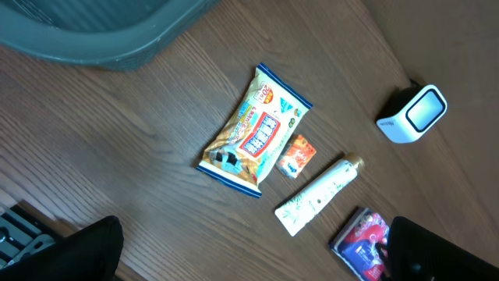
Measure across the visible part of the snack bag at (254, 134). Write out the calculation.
True span ≈ 21.7 cm
Edge pixels: (226, 184), (284, 83)
Apparent span = √((284 - 226)² + (184 - 83)²) = 116 px
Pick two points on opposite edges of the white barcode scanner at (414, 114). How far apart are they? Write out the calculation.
True span ≈ 10.9 cm
Edge pixels: (395, 94), (428, 129)
Apparent span = √((428 - 395)² + (129 - 94)²) = 48 px
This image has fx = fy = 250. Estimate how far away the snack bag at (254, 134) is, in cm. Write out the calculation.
Depth = focal length · true span / apparent span = 250 · 21.7 / 116 = 46.8 cm
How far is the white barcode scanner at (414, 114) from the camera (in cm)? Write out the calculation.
Depth = focal length · true span / apparent span = 250 · 10.9 / 48 = 56.8 cm
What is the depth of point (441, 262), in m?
0.066
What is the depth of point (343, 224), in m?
0.580
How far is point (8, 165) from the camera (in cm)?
35.2
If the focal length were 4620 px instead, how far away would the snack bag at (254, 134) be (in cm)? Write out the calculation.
Depth = focal length · true span / apparent span = 4620 · 21.7 / 116 = 864.3 cm
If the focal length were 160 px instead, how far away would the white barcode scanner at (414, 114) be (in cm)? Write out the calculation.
Depth = focal length · true span / apparent span = 160 · 10.9 / 48 = 36.3 cm
